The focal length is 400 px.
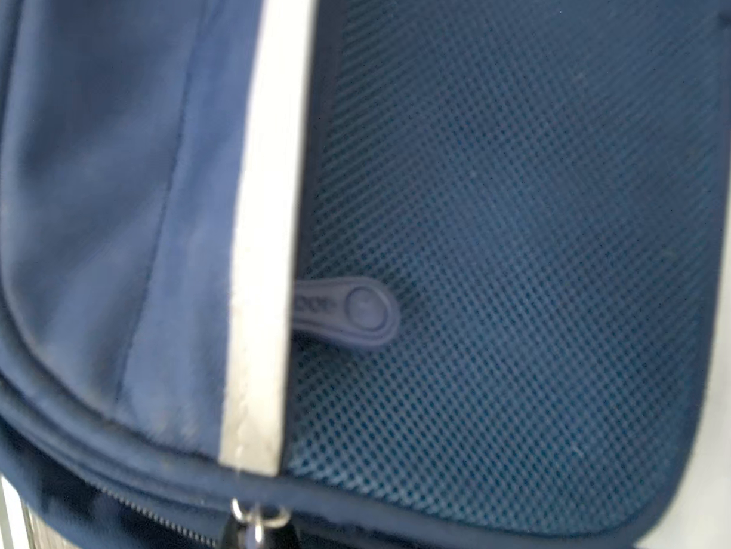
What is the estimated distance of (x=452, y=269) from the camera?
0.083 meters

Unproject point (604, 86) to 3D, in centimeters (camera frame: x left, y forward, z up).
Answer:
(-5.1, 10.9, 3.9)

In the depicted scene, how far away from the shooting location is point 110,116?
6.2 cm

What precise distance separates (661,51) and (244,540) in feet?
0.459

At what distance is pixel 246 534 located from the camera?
73 millimetres

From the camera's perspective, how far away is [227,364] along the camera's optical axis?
61mm

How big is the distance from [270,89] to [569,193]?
0.068m

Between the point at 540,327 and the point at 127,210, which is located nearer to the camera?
the point at 127,210

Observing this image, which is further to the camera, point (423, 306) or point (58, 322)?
point (423, 306)

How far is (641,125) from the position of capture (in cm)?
11.2

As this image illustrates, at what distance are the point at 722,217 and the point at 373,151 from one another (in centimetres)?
8.6

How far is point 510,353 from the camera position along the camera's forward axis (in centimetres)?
8.5

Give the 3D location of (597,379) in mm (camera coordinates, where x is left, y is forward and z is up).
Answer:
(-43, 91, -20)

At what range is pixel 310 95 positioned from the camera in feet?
0.239

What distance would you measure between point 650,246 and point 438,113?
0.055m

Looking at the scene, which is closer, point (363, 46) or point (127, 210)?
point (127, 210)

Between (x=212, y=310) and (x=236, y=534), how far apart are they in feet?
0.150

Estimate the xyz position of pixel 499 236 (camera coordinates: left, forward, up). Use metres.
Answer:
(-0.025, 0.088, 0.006)

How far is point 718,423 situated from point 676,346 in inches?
0.79

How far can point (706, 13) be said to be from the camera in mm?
127

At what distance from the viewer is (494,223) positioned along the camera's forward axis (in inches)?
3.46
